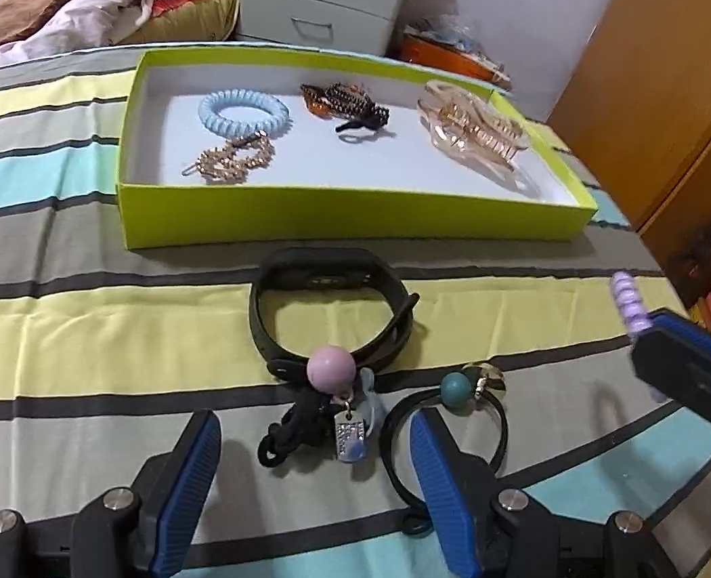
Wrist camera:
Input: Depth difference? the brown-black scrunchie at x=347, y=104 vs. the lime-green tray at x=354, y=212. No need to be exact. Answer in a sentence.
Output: The difference in camera distance, the brown-black scrunchie at x=347, y=104 minus the lime-green tray at x=354, y=212, is 8 centimetres.
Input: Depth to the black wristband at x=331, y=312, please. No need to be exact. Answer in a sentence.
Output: Measured from the camera, the black wristband at x=331, y=312 is 17 centimetres away.
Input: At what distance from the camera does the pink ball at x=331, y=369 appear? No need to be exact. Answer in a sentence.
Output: The pink ball at x=331, y=369 lies at roughly 12 centimetres from the camera.
